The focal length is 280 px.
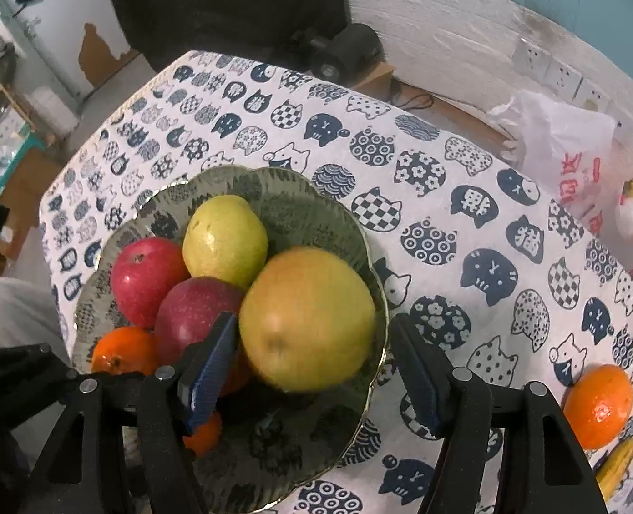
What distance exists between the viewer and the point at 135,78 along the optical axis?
130.9 centimetres

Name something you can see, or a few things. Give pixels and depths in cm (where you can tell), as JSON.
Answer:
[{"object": "green patterned plate", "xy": [326, 208], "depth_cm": 17.2}, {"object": "bigger yellow-orange fruit", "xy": [307, 316], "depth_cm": 10.3}, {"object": "banana", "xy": [616, 466]}, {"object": "table", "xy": [485, 235], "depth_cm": 17.2}, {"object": "white plastic bag", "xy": [561, 145]}]

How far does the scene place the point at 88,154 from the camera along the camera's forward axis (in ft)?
1.07

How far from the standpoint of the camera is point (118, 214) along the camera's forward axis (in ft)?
0.92

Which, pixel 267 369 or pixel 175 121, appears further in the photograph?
pixel 175 121

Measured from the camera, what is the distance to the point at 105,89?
139.1cm

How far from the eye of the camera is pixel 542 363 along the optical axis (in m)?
0.14

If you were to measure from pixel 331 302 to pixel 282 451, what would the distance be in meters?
0.12

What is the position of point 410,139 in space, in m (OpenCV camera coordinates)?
(0.079, -0.098, 0.212)

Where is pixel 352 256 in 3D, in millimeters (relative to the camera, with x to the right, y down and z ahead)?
(20, 0, 152)

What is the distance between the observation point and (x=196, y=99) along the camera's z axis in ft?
1.07

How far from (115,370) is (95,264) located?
0.592 ft

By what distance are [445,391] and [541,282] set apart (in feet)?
0.49

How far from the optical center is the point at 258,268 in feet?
0.60

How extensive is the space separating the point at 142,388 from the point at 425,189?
21.4cm

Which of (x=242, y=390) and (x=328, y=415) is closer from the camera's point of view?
(x=328, y=415)

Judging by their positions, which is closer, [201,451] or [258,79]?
[201,451]

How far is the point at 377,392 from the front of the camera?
0.15 meters
